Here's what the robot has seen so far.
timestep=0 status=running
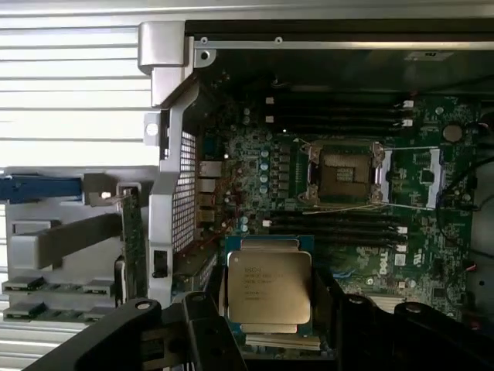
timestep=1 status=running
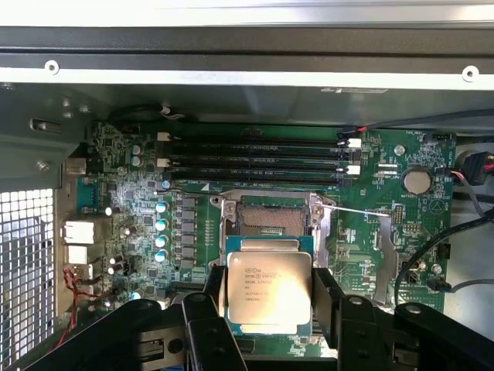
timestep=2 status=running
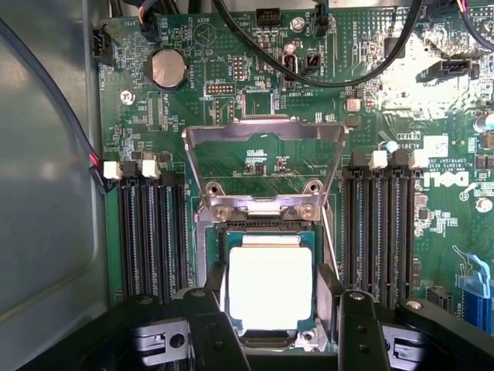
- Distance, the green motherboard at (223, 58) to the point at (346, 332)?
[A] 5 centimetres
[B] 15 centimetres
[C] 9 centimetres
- B
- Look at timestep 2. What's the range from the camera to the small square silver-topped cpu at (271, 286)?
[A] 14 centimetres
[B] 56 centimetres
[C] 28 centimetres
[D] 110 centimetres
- A
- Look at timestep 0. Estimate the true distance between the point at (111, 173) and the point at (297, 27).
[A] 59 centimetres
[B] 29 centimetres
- B
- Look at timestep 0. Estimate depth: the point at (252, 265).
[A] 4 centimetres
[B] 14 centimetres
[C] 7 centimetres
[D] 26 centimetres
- B
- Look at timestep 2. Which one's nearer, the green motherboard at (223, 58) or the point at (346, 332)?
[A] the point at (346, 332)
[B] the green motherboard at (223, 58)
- A
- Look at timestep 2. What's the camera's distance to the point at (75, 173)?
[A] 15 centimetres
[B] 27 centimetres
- A
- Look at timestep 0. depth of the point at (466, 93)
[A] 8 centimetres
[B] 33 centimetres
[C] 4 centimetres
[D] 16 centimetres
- B
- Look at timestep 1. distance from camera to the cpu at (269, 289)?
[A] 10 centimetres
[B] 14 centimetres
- B
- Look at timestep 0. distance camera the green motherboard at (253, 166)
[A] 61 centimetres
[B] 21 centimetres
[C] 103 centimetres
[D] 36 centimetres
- D
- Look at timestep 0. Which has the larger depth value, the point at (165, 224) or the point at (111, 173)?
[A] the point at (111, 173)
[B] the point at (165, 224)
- A
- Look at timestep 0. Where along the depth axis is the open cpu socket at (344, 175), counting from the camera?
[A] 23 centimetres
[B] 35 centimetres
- B
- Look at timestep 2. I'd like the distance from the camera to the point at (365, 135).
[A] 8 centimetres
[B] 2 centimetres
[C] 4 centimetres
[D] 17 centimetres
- D
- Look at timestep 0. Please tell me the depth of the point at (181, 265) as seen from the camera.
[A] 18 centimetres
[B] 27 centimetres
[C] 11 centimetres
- B
